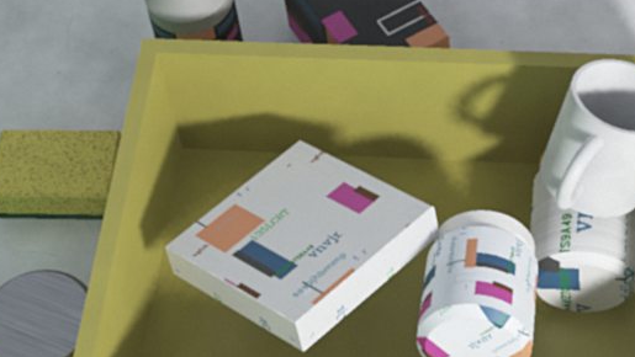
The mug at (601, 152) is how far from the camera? Approximately 1.21 metres.
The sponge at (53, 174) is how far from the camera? Approximately 1.38 metres.
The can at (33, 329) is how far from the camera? Approximately 1.30 metres.
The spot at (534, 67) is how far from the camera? Approximately 1.28 metres.
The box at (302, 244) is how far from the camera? Approximately 1.24 metres.
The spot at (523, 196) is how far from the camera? Approximately 1.36 metres.
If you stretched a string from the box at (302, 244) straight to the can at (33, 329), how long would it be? Approximately 0.21 metres.
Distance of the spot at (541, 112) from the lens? Approximately 1.33 metres.
